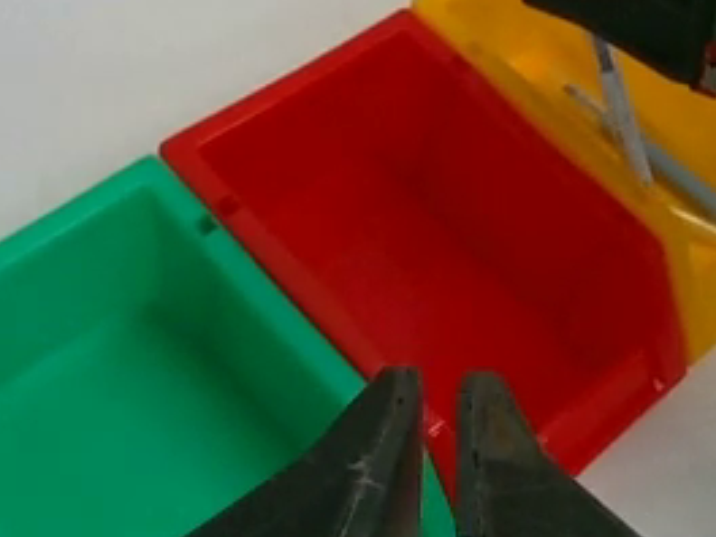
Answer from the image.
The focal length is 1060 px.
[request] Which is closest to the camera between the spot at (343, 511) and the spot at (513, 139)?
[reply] spot at (343, 511)
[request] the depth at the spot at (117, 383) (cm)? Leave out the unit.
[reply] 41.1
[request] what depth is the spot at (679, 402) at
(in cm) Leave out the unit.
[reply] 43.4
